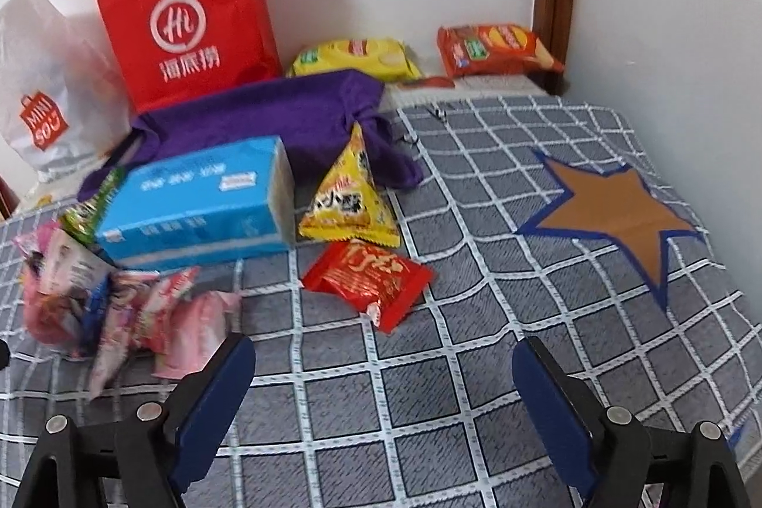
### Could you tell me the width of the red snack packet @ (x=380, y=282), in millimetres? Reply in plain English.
The red snack packet @ (x=380, y=282) is approximately 41 mm in width.

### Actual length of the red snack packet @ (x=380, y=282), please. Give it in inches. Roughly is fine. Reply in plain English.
Taking its longest dimension, the red snack packet @ (x=380, y=282) measures about 3 in.

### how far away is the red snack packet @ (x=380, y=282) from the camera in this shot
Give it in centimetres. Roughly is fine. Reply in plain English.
The camera sees the red snack packet @ (x=380, y=282) at a depth of 22 cm.

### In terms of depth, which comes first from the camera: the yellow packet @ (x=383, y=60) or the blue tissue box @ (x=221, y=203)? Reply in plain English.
Between the yellow packet @ (x=383, y=60) and the blue tissue box @ (x=221, y=203), the one more in the foreground is the blue tissue box.

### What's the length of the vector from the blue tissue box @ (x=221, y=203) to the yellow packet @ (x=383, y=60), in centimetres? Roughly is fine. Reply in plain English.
The Euclidean distance from the blue tissue box @ (x=221, y=203) to the yellow packet @ (x=383, y=60) measures 36 cm.

